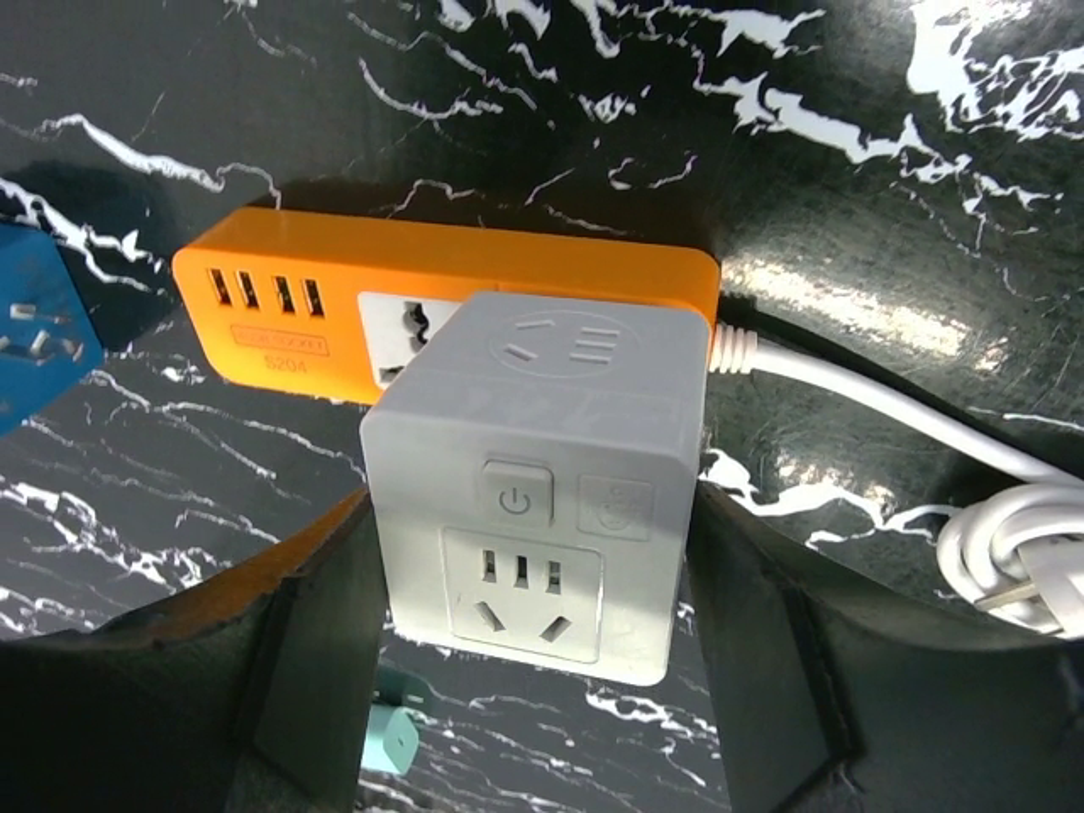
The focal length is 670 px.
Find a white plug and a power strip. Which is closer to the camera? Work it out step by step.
White plug: pixel (532, 447), depth ~ 10.9 cm
Power strip: pixel (307, 304), depth ~ 18.9 cm
Comparison: 10.9 < 18.9
Answer: white plug
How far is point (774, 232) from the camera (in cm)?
17.6
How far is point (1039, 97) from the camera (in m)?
0.144
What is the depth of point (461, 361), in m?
0.128
